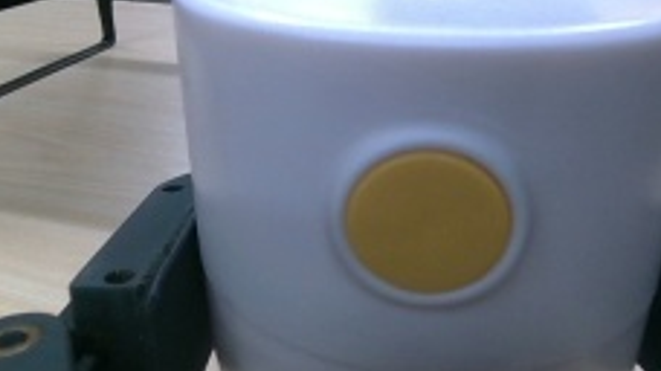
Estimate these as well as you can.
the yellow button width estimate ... 1.5 centimeters
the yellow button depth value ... 5.6 centimeters
